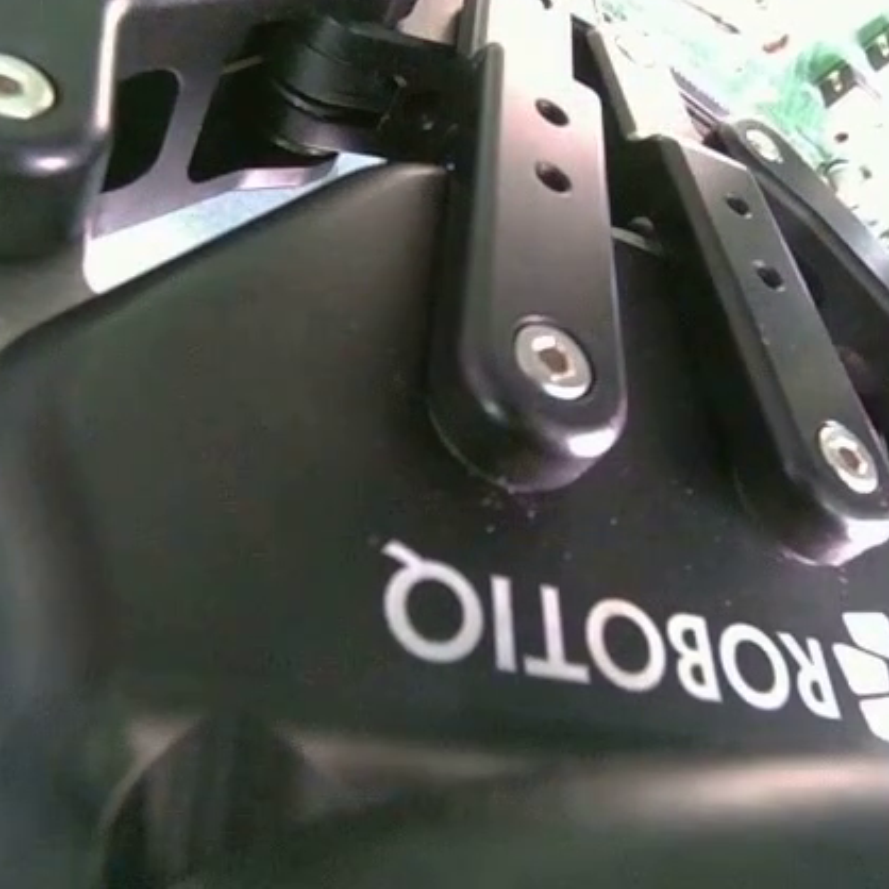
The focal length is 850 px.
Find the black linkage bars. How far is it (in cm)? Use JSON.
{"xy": [530, 188], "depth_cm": 9.1}
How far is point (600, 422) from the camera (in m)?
0.07
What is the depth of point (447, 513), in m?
0.07
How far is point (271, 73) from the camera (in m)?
0.12
